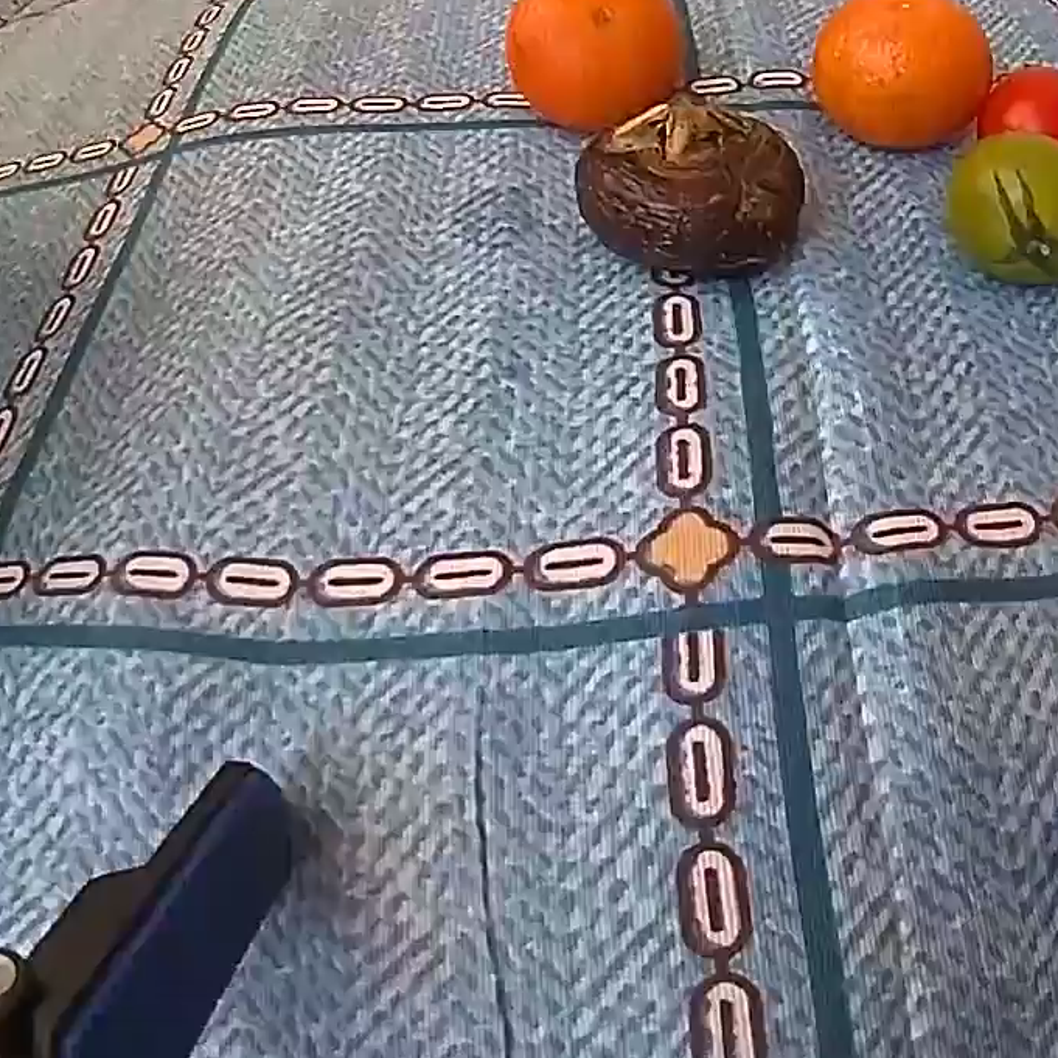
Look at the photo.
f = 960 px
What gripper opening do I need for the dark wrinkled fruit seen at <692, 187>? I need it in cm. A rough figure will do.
4 cm
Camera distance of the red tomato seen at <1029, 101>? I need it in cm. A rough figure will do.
17 cm
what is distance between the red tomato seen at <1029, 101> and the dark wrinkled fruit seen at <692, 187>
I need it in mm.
76 mm
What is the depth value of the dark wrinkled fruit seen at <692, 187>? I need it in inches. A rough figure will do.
6 in
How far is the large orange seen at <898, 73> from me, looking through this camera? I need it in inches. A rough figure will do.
7 in
